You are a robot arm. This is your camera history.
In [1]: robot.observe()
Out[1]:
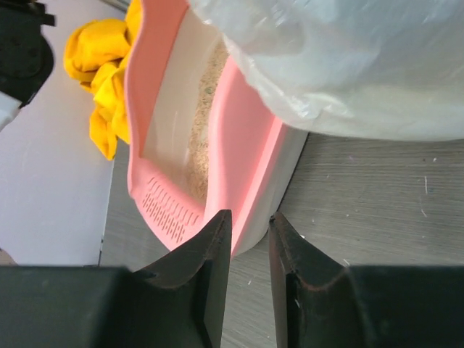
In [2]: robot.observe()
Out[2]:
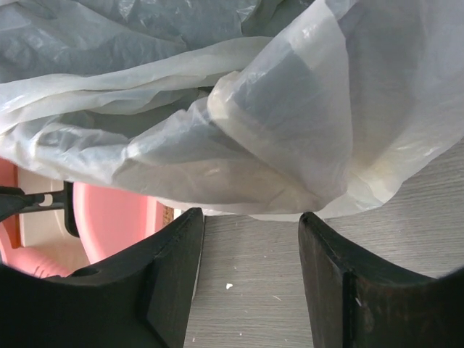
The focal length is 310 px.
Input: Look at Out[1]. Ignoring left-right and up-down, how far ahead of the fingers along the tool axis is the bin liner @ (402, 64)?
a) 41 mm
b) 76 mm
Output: a
